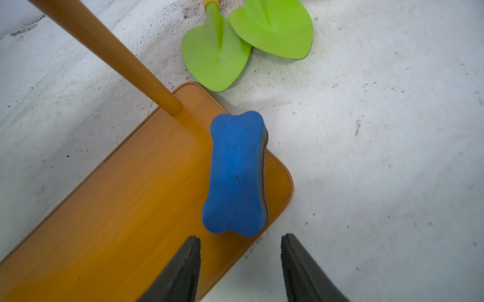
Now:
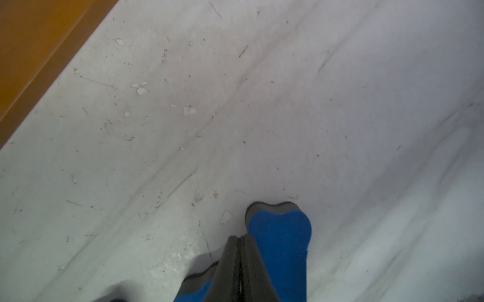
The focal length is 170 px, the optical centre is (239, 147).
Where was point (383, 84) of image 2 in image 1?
out of view
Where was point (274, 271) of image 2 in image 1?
moved
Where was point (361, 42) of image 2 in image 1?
out of view
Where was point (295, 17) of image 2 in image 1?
out of view
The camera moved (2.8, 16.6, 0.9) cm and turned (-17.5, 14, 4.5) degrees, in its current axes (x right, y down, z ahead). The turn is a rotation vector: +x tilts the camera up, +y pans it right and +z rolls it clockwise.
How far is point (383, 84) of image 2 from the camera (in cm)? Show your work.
Match in image 1: out of view, so can't triangulate
Estimated depth ≈ 11.9 cm
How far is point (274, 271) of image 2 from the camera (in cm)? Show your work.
Match in image 1: it moved, so can't triangulate
Estimated depth ≈ 8.8 cm
